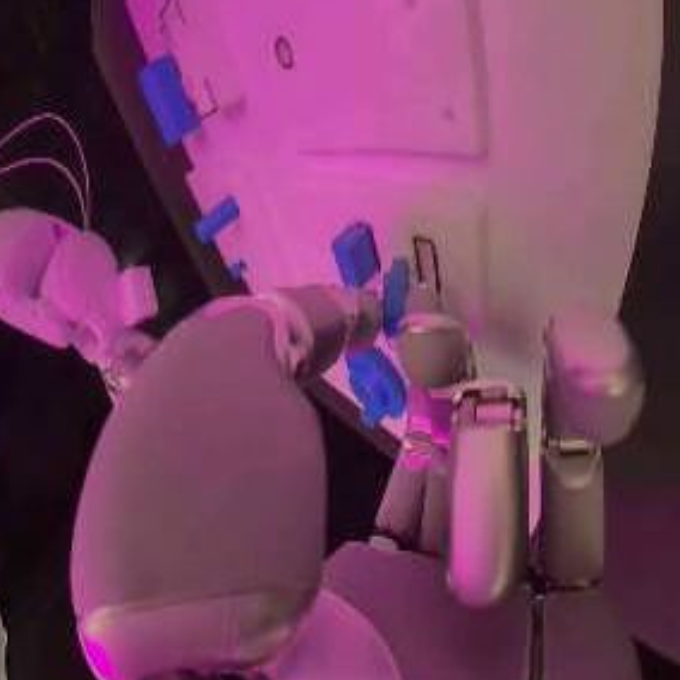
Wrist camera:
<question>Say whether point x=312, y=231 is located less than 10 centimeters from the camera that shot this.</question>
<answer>No</answer>
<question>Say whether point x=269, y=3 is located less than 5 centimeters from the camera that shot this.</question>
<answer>No</answer>
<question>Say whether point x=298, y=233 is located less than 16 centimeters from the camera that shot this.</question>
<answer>No</answer>
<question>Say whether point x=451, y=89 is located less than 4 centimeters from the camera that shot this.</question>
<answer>No</answer>
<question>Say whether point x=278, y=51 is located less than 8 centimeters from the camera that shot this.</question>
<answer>No</answer>
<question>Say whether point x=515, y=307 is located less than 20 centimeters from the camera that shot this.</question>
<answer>Yes</answer>
